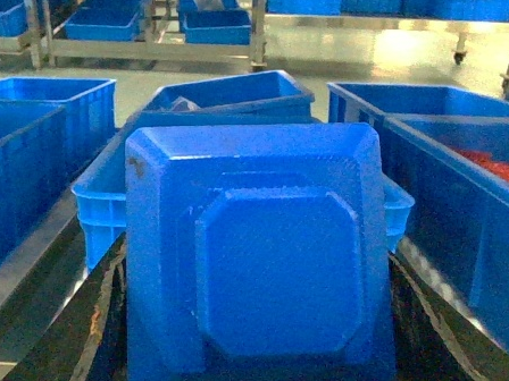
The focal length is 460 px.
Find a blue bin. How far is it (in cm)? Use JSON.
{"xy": [277, 201], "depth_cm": 6.5}
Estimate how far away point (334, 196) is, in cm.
6.6
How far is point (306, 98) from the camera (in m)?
0.854
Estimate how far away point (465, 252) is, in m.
0.558
